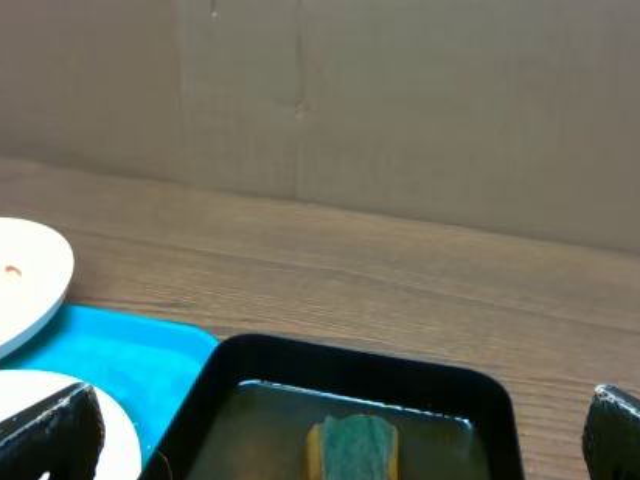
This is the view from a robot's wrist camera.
Q: In terms of distance from the camera, by what margin does the point at (431, 238) exceed the point at (50, 375)?
A: Depth difference is 26.0cm.
Q: Depth order question: does the point at (207, 426) come after the point at (508, 213) going away from the camera? Reply YES or NO.
A: NO.
Q: Range to the point at (244, 70)?
A: Roughly 59.3cm from the viewpoint.
Q: how far the point at (546, 185) from the point at (508, 213)
A: approx 5.3cm
Q: If I'm looking through this camera, how far away is the point at (546, 185)?
A: The camera is 56.8cm from the point at (546, 185).
Q: distance camera the point at (162, 109)
A: The point at (162, 109) sits about 64.3cm away.
